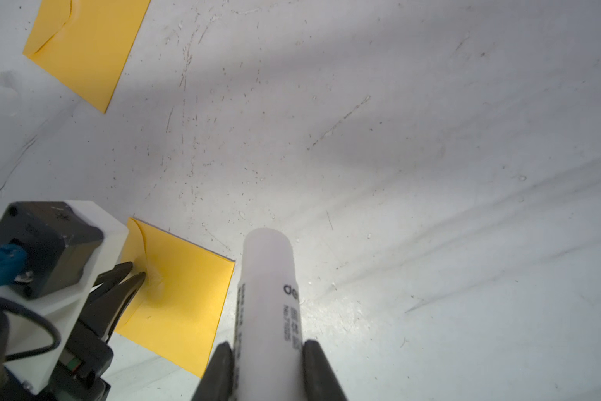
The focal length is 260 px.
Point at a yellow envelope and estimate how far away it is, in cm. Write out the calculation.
Position in the image: (170, 317)
Opposite edges: (152, 350), (182, 239)
Apparent span = sqrt((182 - 152)^2 + (350 - 239)^2) = 115 px
Actual span: about 10.9 cm
Depth = focal length * actual span / apparent span = 260 * 10.9 / 115 = 24.6 cm
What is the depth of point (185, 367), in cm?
24.4
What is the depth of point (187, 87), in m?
0.219
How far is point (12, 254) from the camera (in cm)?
10.5
